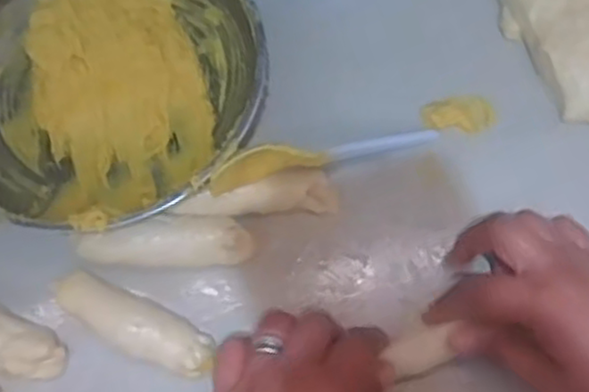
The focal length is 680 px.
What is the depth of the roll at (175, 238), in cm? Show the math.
Opposite edges: (74, 240), (254, 242)
True span ≈ 10.6 cm
Span in the image = √((254 - 74)² + (242 - 240)²) = 180 px
Depth = focal length · true span / span in the image = 680 · 10.6 / 180 = 40.0 cm
